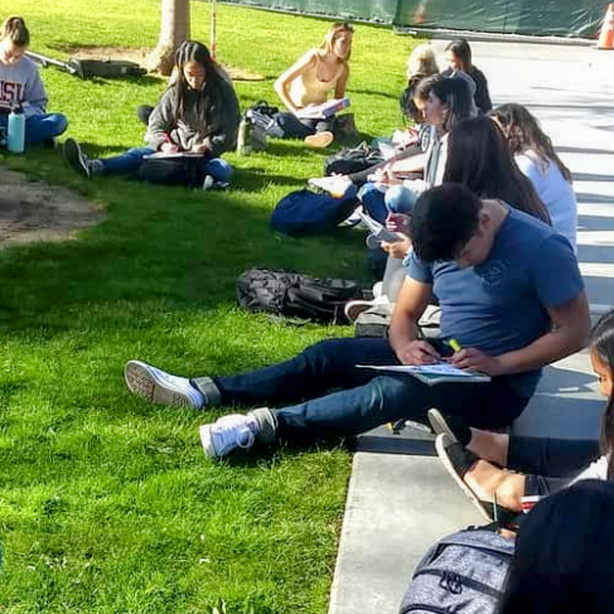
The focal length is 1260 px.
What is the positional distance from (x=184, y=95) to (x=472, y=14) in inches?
641

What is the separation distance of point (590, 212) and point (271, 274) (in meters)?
3.55

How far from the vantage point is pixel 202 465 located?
4.93m

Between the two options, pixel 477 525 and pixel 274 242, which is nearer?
pixel 477 525

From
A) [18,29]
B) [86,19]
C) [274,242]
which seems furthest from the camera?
[86,19]

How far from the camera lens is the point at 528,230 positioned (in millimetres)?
4998

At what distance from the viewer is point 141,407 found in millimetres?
5417

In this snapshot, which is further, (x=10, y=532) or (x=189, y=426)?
(x=189, y=426)

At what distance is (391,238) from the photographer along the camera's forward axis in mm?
7623

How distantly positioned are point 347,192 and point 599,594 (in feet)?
23.7

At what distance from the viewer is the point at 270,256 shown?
804 cm

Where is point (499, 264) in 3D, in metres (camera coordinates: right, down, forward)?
(0.74, -0.16, 4.99)

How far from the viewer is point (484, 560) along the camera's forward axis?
11.1 ft

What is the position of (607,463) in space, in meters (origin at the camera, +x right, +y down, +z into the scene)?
(0.85, 0.45, 3.65)

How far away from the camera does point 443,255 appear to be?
4.85m

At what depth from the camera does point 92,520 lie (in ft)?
14.4

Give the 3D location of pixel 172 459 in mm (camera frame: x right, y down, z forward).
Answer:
(-536, 606, 4963)

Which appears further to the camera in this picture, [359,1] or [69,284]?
[359,1]

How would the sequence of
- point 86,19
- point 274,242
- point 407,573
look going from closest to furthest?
point 407,573 → point 274,242 → point 86,19

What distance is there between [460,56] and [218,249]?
2.75 meters

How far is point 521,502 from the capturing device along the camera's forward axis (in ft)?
14.3

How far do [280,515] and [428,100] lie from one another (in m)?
3.54

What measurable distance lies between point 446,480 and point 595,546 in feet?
10.5
